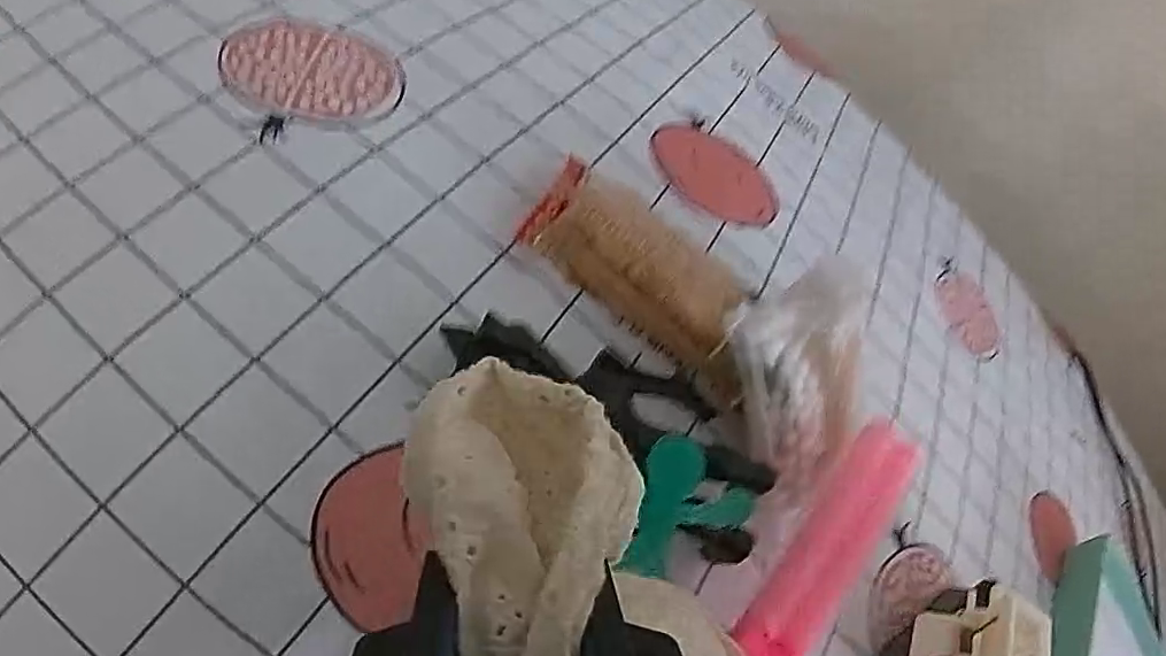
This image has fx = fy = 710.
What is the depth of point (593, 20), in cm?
32.8
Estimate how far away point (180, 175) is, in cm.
20.1
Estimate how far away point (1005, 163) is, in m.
0.45
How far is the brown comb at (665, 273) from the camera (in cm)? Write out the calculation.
Actual size ≈ 3.8 cm
Opposite edges: (623, 324), (692, 241)
Apparent size = √((692 − 623)² + (324 − 241)²) = 108 px
Distance = focal length × actual size ÷ apparent size = 710 × 3.8 ÷ 108 = 25.0 cm
